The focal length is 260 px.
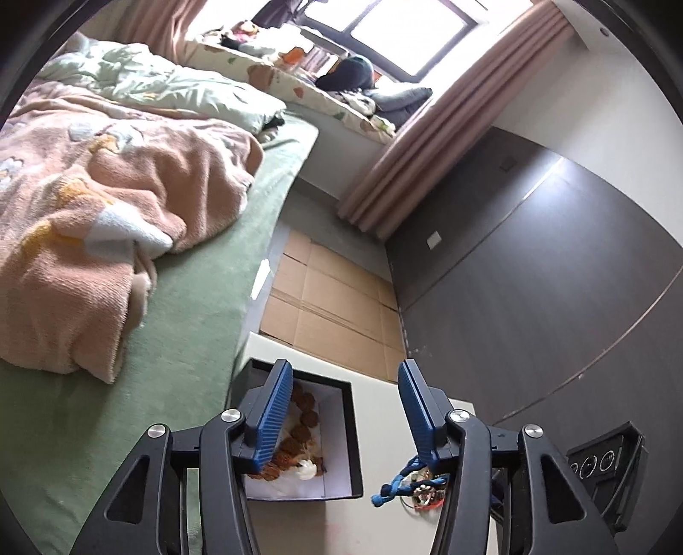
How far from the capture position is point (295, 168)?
2.327ft

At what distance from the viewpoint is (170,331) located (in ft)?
0.726

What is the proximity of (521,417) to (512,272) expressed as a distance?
53.8 cm

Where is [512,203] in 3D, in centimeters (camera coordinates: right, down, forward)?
(76.1, -42.3, 95.5)

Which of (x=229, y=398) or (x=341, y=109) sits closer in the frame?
(x=229, y=398)

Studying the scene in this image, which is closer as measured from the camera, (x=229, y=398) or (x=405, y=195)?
(x=229, y=398)

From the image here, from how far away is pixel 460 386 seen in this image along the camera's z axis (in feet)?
2.845

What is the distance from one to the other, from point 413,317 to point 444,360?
326 mm

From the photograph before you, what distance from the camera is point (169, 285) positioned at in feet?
0.811

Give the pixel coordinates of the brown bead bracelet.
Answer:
[301,431]

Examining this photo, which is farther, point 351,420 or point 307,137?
point 307,137

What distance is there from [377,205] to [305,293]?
811 mm

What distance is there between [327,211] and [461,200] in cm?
84.5

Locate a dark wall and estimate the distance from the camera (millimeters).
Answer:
(534,278), 760 millimeters

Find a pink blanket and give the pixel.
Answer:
(86, 214)

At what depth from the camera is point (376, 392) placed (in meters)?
0.342

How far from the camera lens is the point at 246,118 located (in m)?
0.520

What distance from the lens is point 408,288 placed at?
140.8 cm

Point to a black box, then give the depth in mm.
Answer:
(351, 440), 212 mm

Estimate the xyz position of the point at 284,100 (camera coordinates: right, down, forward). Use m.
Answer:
(-0.347, -1.139, 1.188)

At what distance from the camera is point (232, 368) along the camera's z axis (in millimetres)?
255
